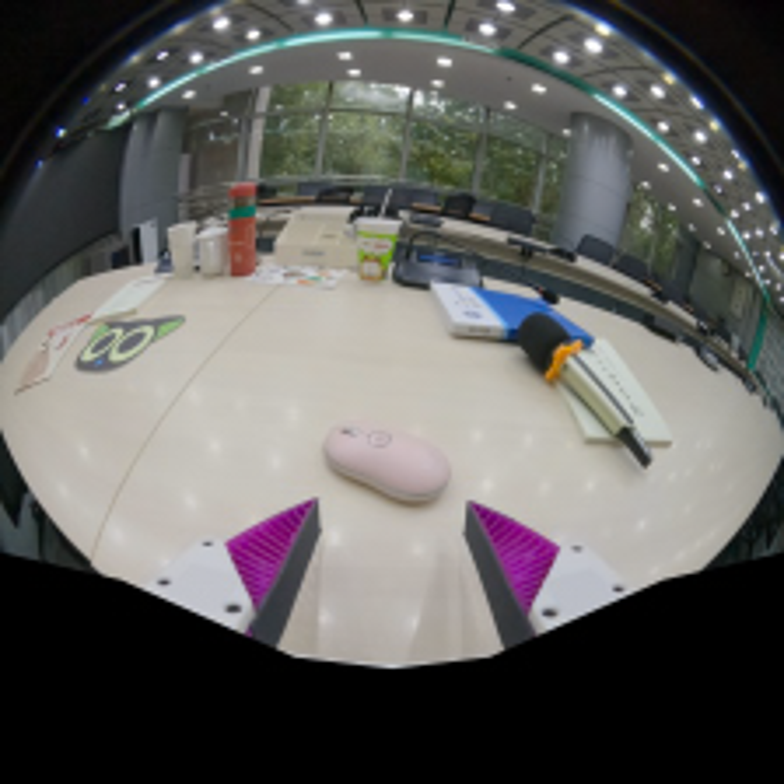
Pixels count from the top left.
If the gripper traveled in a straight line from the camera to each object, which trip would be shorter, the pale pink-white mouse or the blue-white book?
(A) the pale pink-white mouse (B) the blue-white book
A

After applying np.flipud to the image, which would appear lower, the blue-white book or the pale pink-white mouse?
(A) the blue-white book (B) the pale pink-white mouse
A

